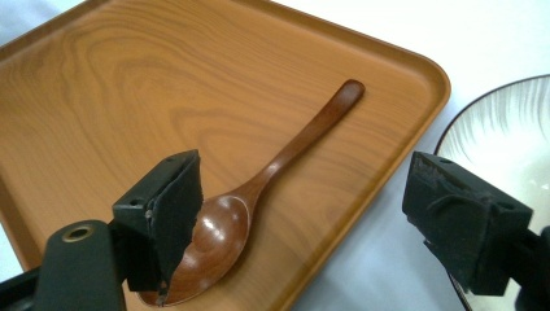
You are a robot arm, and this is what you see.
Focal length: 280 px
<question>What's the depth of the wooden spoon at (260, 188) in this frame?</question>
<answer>About 6.6 inches.</answer>
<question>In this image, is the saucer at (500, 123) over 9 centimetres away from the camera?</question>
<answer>Yes.</answer>
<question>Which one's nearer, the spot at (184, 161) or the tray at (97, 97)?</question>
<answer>The spot at (184, 161).</answer>
